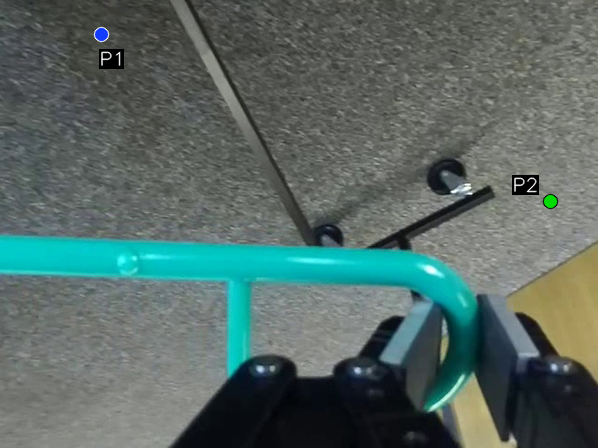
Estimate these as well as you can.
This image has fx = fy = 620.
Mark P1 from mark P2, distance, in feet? approx. 4.3 feet
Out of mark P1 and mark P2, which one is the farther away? mark P2
